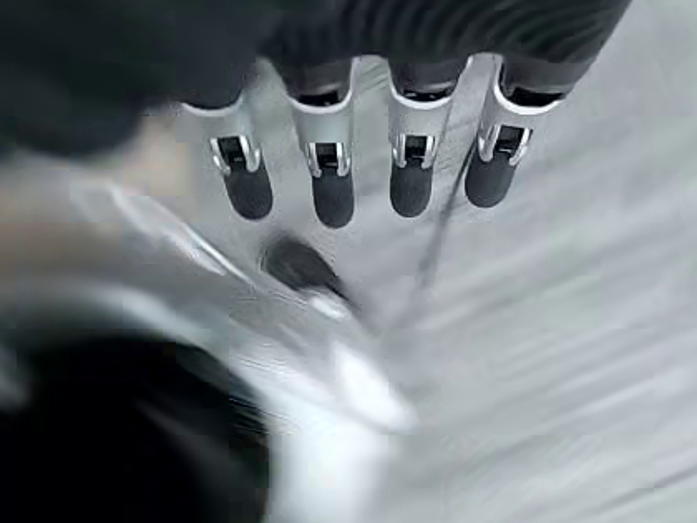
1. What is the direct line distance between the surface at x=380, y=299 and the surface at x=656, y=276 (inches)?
about 12.7 inches
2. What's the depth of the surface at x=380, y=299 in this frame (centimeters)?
about 62.6 centimeters
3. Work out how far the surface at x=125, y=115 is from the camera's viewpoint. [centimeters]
about 8.1 centimeters
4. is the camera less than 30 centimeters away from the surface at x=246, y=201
yes
